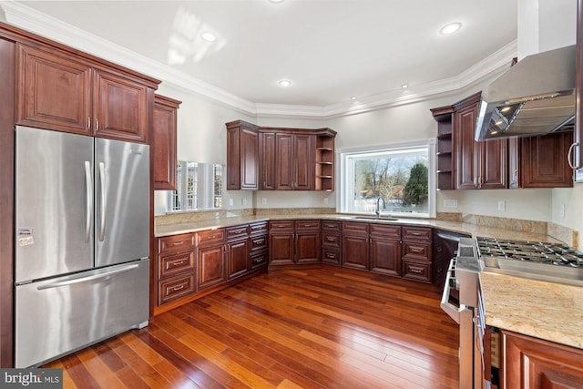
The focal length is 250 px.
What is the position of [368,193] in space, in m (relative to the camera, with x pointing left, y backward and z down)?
(-1.44, -4.73, -0.02)

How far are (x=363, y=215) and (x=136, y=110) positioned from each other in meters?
3.73

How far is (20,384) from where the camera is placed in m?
1.73

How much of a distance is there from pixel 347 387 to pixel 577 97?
78.9 inches

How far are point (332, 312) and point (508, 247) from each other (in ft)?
5.61

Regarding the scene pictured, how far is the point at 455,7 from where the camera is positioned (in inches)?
88.7

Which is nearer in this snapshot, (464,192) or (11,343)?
(11,343)

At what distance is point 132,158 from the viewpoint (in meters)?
2.36

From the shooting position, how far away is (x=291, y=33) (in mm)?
2633

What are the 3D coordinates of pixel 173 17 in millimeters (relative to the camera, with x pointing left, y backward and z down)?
(1121, -2402, -1679)

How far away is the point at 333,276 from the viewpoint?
12.7ft

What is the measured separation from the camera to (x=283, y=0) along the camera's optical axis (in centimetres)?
218

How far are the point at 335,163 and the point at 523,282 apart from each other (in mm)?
3772

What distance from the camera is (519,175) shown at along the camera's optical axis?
2.39m

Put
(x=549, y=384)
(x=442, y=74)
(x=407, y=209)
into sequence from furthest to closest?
(x=407, y=209), (x=442, y=74), (x=549, y=384)

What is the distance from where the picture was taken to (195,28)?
8.41ft

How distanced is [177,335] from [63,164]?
68.1 inches

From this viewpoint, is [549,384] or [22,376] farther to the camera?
[22,376]

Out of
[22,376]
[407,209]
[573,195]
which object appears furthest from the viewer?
[407,209]

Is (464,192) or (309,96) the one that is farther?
(309,96)

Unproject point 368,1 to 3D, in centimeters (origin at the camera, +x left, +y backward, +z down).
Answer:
(-67, -219, -167)

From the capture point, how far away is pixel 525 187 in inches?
93.3

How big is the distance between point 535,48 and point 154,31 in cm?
312
